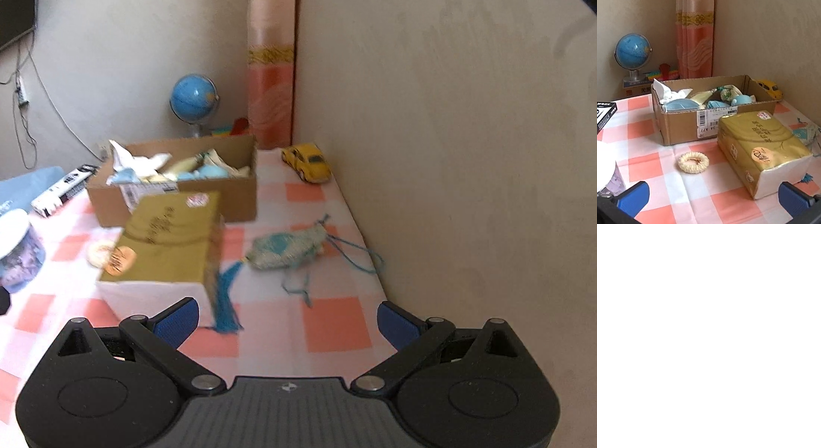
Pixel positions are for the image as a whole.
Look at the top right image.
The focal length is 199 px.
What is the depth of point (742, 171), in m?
0.277
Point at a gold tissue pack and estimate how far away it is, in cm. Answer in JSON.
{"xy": [759, 144], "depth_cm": 27.0}
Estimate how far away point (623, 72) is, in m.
1.167
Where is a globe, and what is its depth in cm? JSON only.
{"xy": [632, 50], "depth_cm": 94.0}
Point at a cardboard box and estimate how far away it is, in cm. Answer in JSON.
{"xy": [689, 125], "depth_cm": 33.8}
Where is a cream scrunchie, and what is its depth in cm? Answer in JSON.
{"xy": [693, 161], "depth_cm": 32.0}
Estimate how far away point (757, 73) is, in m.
0.641
